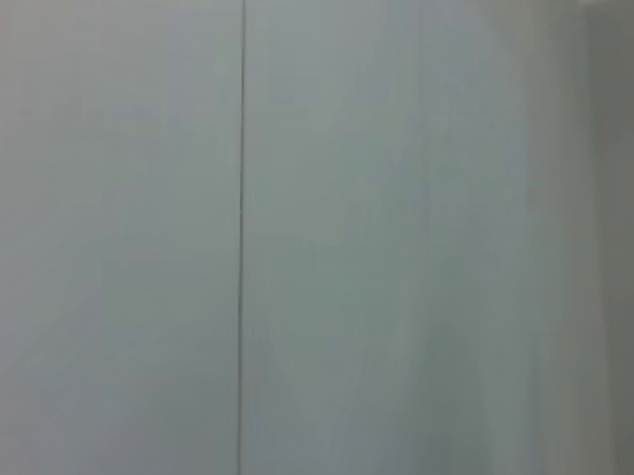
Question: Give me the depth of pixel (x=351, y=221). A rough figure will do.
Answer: That's 36 inches.

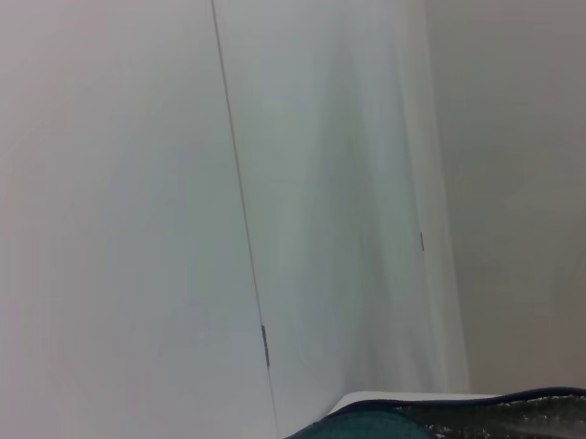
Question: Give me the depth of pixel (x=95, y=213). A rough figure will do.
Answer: That's 16 inches.

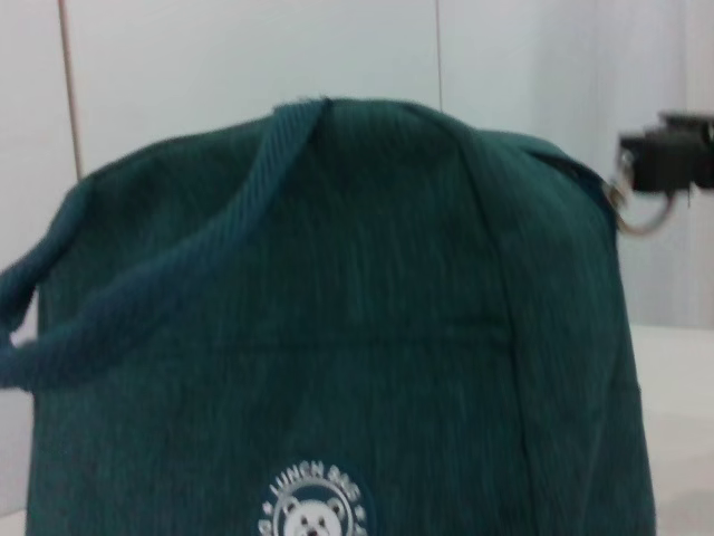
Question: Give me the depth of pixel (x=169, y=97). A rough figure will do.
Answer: That's 18 inches.

